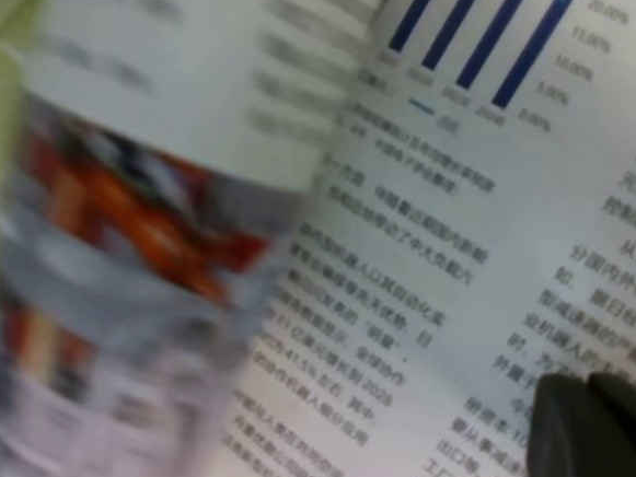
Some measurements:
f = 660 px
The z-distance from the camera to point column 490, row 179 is 5 inches.
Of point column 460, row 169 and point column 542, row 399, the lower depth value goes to point column 542, row 399.
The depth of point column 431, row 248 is 5 inches.
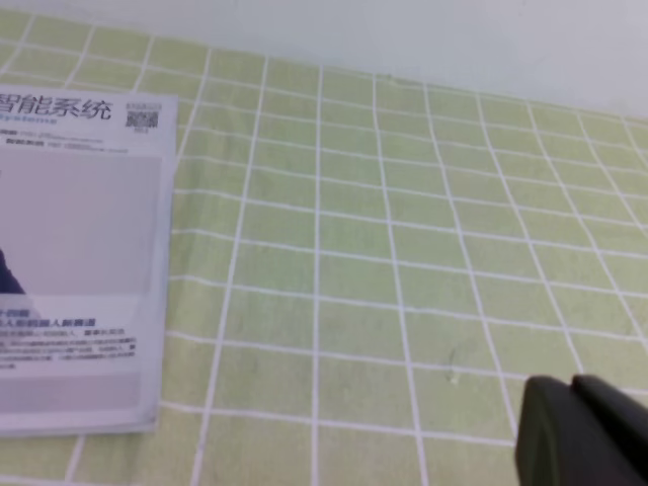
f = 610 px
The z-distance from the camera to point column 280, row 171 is 17 inches.
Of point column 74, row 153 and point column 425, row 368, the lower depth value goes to point column 425, row 368.
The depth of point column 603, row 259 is 17 inches.
